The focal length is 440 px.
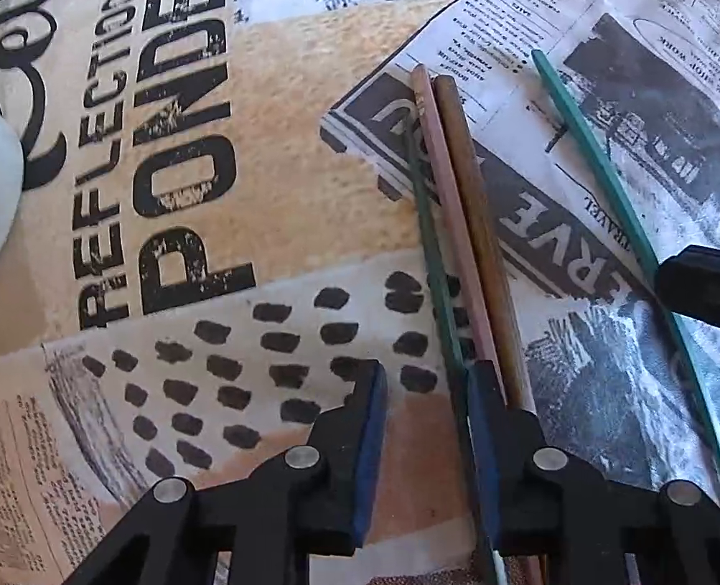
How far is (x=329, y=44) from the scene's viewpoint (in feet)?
0.51

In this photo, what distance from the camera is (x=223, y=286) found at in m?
0.14

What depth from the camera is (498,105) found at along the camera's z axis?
0.15m

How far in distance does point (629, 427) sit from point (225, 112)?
0.594ft

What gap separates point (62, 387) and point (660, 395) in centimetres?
21.1

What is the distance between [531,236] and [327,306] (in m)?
0.07

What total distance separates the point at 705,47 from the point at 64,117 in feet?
1.06

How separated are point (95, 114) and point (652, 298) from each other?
23.1 cm

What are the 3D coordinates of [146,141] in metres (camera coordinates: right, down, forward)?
(-0.083, -0.055, 0.148)

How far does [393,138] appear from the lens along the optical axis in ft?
0.47

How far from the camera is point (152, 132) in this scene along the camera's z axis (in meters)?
0.15

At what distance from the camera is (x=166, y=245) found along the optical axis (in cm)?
13.9

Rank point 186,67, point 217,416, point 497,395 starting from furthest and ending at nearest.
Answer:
point 186,67
point 217,416
point 497,395

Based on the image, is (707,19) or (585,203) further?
(707,19)

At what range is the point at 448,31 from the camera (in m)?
0.15

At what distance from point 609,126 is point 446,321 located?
103 millimetres

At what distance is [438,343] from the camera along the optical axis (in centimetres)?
13.1

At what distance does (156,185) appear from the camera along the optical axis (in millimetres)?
144

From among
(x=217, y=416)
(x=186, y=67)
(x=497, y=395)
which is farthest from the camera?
(x=186, y=67)

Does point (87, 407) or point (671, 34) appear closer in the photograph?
point (87, 407)

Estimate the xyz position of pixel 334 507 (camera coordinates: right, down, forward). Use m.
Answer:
(-0.005, 0.037, 0.069)

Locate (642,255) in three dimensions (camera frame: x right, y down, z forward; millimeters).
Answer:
(99, -12, 132)
